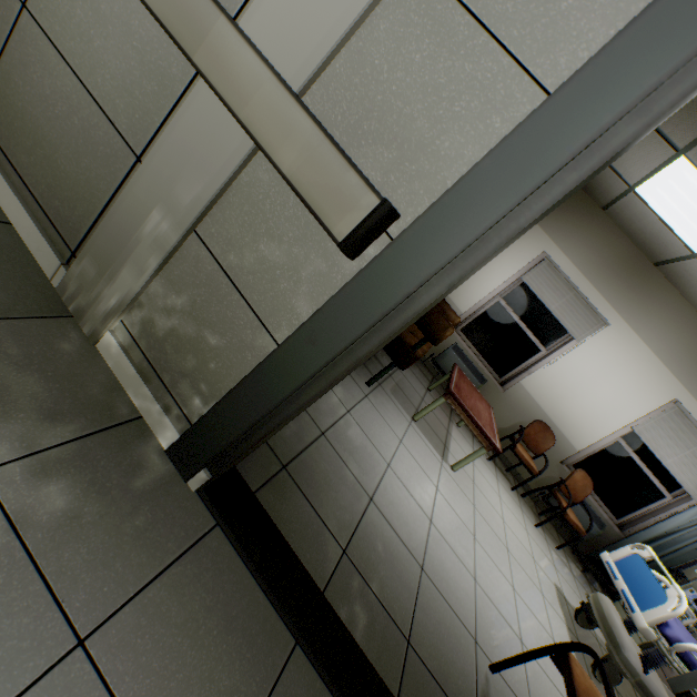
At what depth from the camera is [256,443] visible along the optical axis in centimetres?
124

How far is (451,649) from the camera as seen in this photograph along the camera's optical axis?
74.1 inches

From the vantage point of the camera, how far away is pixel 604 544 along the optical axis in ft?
17.8

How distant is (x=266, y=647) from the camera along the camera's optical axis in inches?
46.5

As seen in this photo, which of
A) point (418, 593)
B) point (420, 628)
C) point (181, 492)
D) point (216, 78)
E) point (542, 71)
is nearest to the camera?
point (542, 71)

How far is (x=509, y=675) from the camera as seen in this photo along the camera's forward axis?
214 centimetres

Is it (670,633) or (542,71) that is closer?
(542,71)

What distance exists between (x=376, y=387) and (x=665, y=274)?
14.2 feet

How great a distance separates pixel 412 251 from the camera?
3.18 feet

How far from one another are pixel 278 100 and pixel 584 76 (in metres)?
0.77

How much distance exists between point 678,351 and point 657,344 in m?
0.25

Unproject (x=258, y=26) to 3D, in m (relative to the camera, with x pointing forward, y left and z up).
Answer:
(1.03, 0.26, 0.94)

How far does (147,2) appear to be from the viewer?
112 cm

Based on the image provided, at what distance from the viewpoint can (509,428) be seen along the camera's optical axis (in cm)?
568

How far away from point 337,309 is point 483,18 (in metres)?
0.81

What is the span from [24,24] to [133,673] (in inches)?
87.8

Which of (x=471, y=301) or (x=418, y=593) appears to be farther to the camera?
(x=471, y=301)

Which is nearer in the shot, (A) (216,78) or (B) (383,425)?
(A) (216,78)

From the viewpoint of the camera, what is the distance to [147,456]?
1.28 m

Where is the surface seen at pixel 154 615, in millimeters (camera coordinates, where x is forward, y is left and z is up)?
(1004, 549, -756)

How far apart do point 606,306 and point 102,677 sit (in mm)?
6154

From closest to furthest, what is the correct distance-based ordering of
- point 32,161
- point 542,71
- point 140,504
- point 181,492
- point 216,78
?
point 542,71, point 216,78, point 140,504, point 181,492, point 32,161

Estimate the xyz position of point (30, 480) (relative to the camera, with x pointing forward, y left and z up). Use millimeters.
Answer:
(984, 886, -366)
